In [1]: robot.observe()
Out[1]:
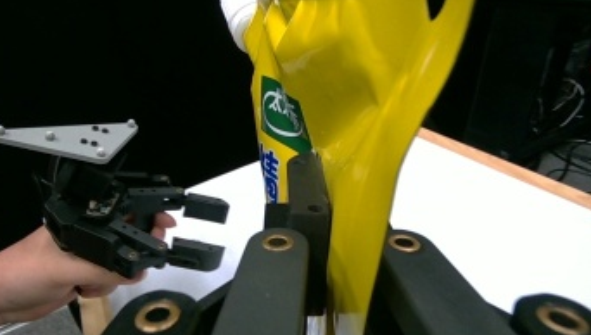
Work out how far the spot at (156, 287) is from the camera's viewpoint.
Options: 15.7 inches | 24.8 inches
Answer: 15.7 inches
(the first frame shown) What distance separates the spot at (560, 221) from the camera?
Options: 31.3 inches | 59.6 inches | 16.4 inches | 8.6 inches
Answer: 16.4 inches
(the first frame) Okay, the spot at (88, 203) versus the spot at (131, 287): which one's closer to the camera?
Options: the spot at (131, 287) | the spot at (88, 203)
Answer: the spot at (88, 203)
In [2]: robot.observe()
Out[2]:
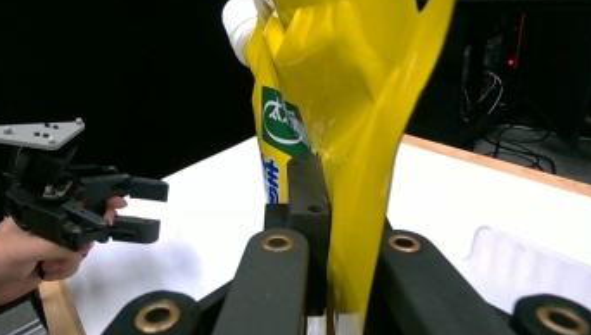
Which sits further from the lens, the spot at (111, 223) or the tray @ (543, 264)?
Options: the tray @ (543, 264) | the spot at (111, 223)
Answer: the spot at (111, 223)
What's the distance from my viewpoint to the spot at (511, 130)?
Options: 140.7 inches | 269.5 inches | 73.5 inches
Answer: 73.5 inches
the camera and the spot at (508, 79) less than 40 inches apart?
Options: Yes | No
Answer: No
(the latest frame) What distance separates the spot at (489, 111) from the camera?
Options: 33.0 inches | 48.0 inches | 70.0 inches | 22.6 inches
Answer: 70.0 inches
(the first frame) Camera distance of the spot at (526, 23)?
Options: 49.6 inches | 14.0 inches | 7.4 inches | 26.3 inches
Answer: 49.6 inches
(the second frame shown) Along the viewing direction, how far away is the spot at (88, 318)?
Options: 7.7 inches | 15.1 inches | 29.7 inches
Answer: 15.1 inches
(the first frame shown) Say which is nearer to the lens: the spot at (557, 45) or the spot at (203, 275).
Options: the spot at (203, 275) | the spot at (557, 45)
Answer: the spot at (203, 275)
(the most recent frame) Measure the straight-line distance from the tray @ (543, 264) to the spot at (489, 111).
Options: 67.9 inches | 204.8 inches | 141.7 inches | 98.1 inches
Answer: 67.9 inches
